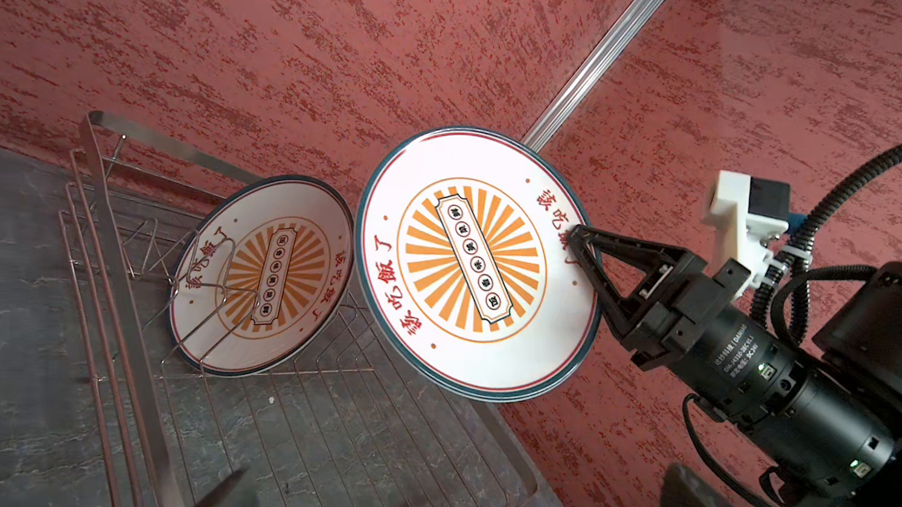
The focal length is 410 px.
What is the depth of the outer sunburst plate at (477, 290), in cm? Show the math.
Physical size: about 17.5 cm
Edges: (456, 128), (494, 400)
Size in the image = sqrt((494 - 456)^2 + (400 - 128)^2) = 275 px
Distance = focal length * physical size / size in the image = 410 * 17.5 / 275 = 26.1 cm
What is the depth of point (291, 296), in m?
0.35
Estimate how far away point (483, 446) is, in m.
0.61
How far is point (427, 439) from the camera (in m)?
0.52
